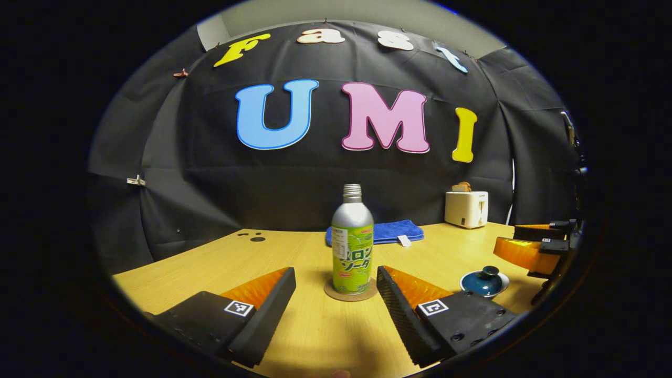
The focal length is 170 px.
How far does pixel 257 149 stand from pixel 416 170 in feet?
2.024

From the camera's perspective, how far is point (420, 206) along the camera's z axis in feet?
2.152

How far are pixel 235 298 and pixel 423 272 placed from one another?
34.1cm

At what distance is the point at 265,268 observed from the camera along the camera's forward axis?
322 mm

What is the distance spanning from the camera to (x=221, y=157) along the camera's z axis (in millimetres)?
539

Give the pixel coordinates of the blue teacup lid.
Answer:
(485, 280)

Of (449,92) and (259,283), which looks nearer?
(259,283)

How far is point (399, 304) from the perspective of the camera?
0.077 m

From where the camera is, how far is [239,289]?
0.287 feet

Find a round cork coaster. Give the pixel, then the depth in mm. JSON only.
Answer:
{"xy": [350, 298], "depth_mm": 212}

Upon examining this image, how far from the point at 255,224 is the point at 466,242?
767mm

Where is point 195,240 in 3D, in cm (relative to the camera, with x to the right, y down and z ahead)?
(-61.8, 24.0, 52.2)

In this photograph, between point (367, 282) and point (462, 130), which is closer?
point (367, 282)

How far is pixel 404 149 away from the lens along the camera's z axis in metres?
0.582

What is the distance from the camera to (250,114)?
1.706ft

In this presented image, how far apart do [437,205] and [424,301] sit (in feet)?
2.331

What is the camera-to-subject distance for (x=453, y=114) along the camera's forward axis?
56.3 centimetres

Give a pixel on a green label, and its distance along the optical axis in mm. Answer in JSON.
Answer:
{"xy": [352, 247], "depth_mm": 214}

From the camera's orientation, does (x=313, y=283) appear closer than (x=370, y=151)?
Yes

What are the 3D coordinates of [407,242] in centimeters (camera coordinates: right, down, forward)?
(22.6, 17.8, 47.2)
